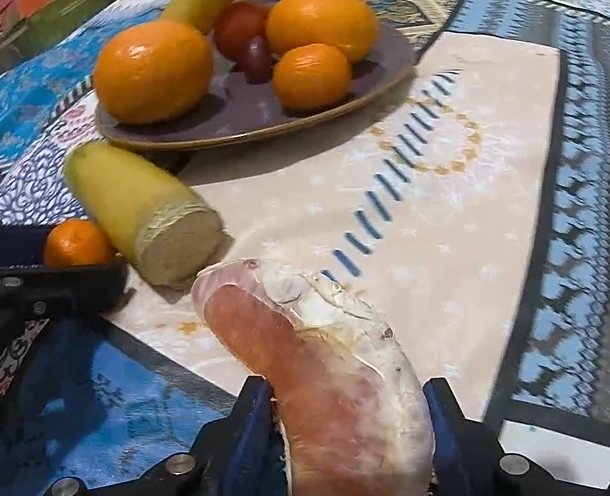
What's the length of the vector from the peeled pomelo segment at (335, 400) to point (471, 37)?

They're about 0.274 meters apart.

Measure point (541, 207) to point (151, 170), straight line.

About 0.160 meters apart.

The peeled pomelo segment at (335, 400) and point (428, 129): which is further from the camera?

Point (428, 129), by depth.

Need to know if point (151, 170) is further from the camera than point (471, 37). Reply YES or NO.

NO

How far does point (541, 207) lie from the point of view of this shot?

Its depth is about 0.144 meters.

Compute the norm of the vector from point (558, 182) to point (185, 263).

It's about 0.159 meters.

